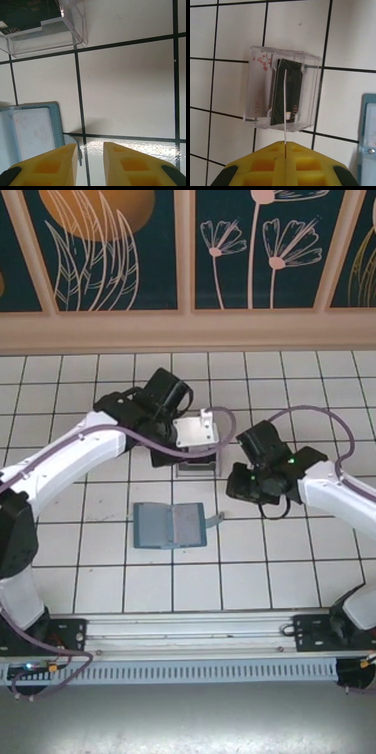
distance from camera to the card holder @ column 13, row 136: 0.215 m.
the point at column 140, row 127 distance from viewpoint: 0.163 m.
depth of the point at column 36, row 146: 0.202 m.
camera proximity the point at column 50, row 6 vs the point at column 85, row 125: The point at column 50, row 6.
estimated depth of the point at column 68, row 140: 0.192 m.
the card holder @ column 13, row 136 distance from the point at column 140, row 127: 0.176 m.
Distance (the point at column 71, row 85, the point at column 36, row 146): 0.097 m.
